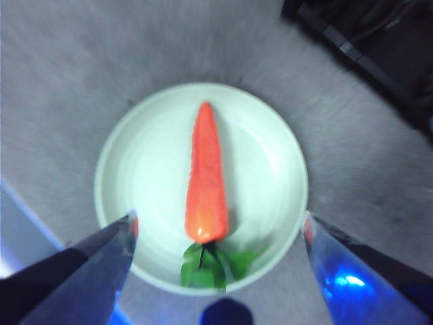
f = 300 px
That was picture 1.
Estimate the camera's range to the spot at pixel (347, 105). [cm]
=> 32.9
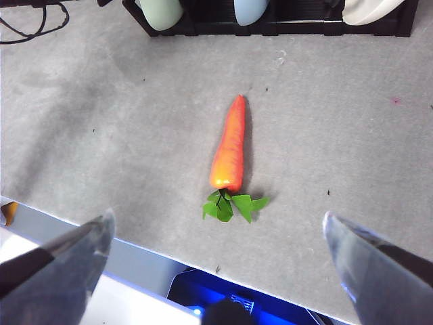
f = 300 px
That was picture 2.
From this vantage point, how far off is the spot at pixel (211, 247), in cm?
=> 39.0
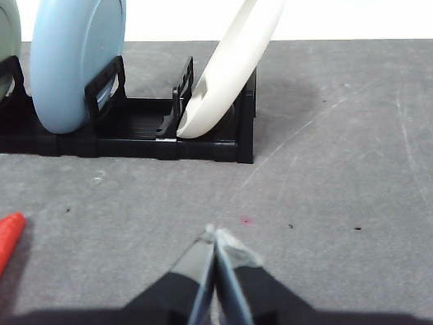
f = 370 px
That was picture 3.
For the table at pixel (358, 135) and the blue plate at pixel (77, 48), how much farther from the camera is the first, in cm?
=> 9.1
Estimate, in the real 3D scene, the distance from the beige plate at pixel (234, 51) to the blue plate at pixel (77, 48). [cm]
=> 14.1
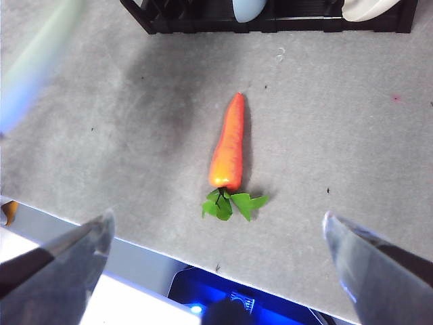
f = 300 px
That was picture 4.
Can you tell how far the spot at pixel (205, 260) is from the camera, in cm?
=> 38.7
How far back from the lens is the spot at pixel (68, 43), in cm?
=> 61.3
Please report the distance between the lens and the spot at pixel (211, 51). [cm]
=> 47.6
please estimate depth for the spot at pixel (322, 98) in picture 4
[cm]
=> 39.1
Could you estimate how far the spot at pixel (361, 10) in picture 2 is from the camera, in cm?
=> 34.1
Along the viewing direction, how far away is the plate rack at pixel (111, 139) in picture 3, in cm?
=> 39.8
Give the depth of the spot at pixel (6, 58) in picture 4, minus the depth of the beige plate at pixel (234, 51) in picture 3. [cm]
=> 38.1
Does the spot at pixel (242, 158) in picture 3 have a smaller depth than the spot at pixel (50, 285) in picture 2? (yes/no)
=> No
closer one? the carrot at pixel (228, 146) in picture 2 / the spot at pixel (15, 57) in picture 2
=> carrot at pixel (228, 146) in picture 2
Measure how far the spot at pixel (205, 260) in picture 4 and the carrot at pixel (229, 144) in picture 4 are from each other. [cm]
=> 14.9
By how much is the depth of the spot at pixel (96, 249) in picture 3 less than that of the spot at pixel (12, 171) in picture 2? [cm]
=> 27.2
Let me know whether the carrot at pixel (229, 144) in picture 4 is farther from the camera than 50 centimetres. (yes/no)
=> No
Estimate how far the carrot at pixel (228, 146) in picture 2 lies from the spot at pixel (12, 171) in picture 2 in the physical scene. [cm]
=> 43.4
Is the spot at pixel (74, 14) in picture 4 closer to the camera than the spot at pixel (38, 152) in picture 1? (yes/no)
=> No
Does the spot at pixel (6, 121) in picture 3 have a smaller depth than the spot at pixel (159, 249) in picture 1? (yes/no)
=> No
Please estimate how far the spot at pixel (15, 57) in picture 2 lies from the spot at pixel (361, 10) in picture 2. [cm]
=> 70.0
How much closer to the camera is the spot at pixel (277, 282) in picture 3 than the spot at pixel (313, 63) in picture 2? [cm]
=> 32.3
